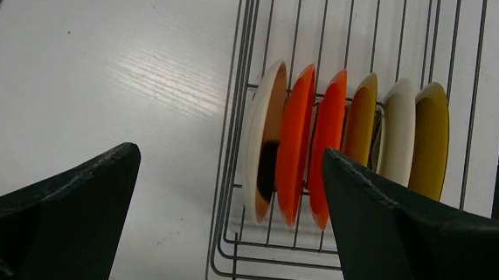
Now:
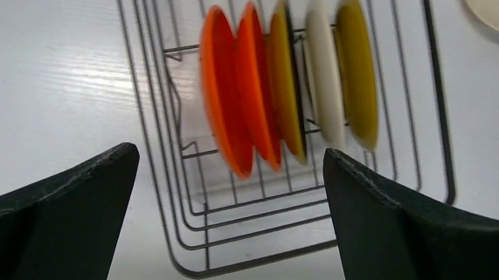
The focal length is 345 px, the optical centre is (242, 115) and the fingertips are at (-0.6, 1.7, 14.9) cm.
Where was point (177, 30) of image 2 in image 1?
[264, 71]
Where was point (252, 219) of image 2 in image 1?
[277, 264]
